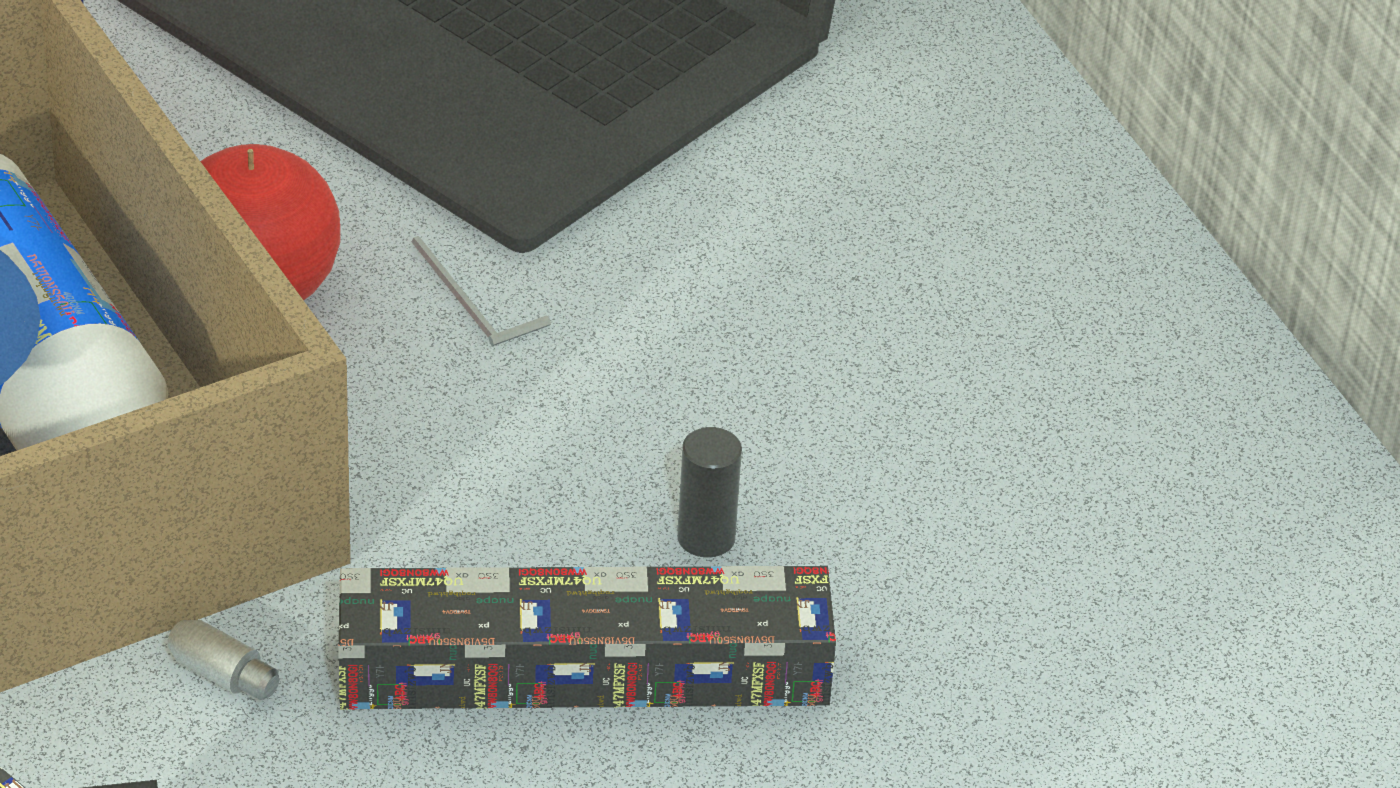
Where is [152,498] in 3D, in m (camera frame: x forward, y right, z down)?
(1.649, -0.224, 0.043)

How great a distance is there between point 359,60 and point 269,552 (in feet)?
1.152

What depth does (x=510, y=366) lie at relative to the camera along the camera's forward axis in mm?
1834

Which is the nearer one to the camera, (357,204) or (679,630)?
(679,630)

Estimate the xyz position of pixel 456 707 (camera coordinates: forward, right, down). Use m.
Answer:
(1.678, -0.101, 0.130)

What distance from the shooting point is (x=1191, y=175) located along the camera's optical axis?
1.926 m

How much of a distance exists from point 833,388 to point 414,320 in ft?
0.641

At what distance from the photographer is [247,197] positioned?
1.803 m

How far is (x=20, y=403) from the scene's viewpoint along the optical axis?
171.7cm

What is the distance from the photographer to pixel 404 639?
5.420 ft

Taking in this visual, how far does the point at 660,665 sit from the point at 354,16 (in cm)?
47.1

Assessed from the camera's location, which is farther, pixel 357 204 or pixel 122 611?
pixel 357 204

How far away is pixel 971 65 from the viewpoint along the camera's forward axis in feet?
6.593

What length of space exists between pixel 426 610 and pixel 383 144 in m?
0.336

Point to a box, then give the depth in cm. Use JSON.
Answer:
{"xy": [585, 637], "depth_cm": 165.7}

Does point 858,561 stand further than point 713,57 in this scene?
No

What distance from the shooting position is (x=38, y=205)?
5.907 ft

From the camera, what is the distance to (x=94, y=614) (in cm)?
167.4

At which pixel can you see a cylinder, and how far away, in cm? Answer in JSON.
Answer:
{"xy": [709, 491], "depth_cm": 172.2}
